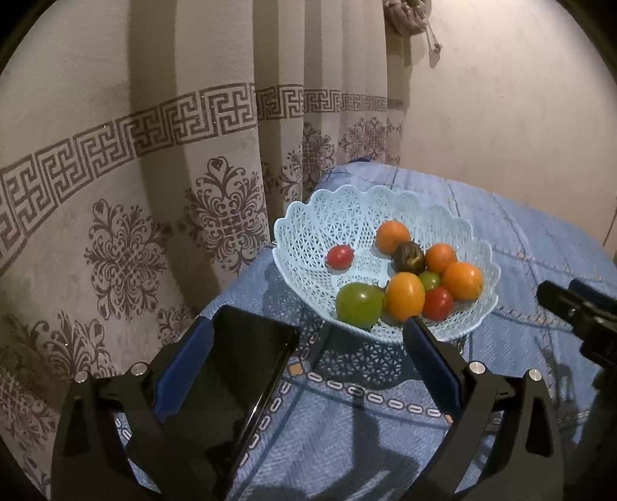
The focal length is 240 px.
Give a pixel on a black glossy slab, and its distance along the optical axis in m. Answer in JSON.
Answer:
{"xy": [231, 385], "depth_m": 0.147}

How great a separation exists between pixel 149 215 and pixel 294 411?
0.788 feet

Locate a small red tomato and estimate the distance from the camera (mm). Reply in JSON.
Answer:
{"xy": [339, 257], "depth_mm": 234}

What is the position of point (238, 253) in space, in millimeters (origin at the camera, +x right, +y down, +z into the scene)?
(-77, 0, 265)

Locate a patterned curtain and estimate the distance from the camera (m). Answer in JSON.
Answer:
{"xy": [115, 192], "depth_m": 0.172}

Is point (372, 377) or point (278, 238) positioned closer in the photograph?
point (372, 377)

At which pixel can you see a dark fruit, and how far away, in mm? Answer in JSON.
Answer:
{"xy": [408, 257], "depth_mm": 217}

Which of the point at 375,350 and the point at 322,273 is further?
the point at 322,273

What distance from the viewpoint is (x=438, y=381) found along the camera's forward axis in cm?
6.9

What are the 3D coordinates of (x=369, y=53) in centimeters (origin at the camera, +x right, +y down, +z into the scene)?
(18.7, -59.0, 49.7)

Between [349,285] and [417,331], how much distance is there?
0.07m

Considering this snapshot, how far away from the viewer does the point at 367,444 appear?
0.11 m

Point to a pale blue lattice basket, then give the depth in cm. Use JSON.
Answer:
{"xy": [308, 216], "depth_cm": 25.5}

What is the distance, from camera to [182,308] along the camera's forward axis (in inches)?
11.85

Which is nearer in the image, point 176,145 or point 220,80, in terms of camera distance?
point 220,80

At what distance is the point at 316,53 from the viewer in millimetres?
327

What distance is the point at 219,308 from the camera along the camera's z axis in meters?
0.21

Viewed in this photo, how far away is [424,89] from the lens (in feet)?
2.67

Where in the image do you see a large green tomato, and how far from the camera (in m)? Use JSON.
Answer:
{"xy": [358, 304], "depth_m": 0.154}

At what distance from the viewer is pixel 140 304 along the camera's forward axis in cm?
21.6

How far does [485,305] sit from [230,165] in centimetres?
25.7

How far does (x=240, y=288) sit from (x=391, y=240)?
0.16m

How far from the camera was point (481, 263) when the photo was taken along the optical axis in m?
0.19
